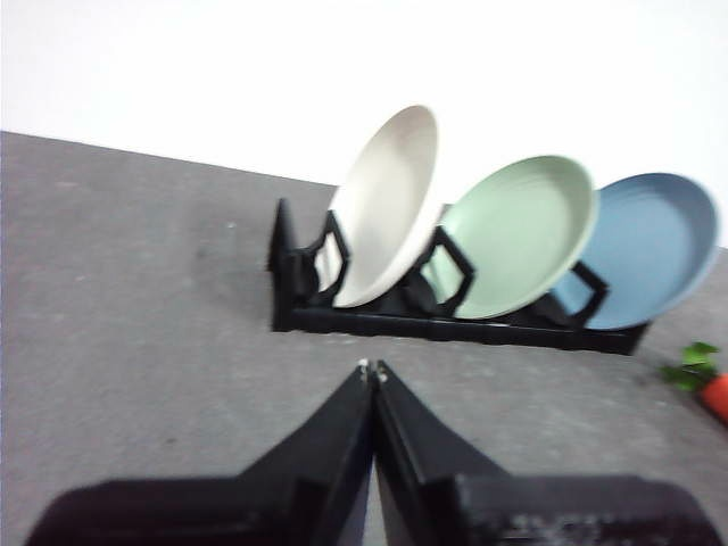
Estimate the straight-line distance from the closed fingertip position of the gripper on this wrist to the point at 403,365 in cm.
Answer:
32.8

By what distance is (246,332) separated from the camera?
1.444 feet

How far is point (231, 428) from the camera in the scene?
348 millimetres

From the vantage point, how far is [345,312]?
47.0 cm

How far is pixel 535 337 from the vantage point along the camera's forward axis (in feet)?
1.751

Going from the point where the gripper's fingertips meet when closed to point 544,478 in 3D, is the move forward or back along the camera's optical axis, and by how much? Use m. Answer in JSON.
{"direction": "back", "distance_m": 0.075}

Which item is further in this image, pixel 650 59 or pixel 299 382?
pixel 650 59

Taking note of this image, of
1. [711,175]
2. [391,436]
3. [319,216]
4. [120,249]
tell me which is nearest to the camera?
[391,436]

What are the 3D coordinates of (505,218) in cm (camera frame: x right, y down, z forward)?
(14.4, -5.9, 55.7)

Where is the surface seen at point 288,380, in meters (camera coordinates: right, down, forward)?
(-0.065, 0.083, 0.402)

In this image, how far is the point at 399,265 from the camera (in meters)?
0.413

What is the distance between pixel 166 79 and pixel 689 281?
66.8cm

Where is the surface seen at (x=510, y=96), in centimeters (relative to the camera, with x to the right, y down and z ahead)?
(21.5, -27.7, 80.9)

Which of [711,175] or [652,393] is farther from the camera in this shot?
[711,175]

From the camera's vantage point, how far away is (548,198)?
53.1 cm

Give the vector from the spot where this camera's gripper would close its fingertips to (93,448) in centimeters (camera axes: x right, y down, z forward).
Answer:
(-16.5, 7.7, 17.6)

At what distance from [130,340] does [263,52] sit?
1.538ft

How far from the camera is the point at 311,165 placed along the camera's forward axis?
31.62 inches

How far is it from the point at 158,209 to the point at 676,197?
57.9cm

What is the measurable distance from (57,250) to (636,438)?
54.2cm

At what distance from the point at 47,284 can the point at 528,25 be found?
2.288ft

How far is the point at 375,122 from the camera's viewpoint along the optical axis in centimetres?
78.9

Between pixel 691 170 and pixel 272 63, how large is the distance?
76.9cm

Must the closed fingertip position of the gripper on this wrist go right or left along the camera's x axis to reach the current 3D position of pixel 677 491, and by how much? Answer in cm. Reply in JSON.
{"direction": "right", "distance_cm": 3.3}

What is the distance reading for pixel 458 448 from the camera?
3.45 inches

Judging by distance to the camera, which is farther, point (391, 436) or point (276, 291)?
point (276, 291)

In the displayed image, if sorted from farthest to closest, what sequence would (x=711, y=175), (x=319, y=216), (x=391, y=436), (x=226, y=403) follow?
(x=711, y=175)
(x=319, y=216)
(x=226, y=403)
(x=391, y=436)
